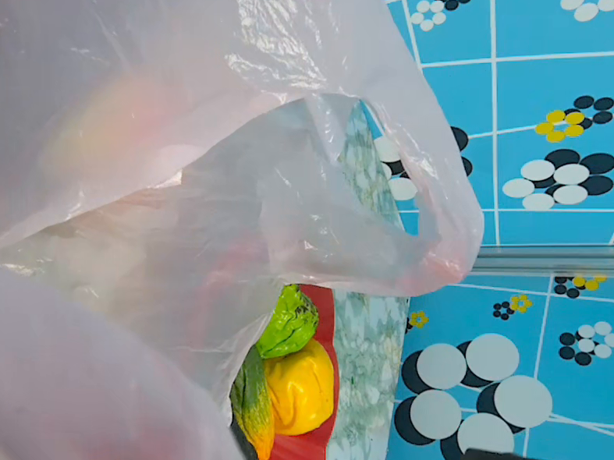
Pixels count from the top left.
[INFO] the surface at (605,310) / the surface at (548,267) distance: 99 mm
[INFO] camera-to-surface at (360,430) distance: 721 mm
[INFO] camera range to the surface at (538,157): 807 mm
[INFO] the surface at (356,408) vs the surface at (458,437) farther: the surface at (458,437)
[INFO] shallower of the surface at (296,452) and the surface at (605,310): the surface at (296,452)
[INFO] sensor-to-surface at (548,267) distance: 953 mm
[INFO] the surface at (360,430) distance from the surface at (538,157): 427 mm
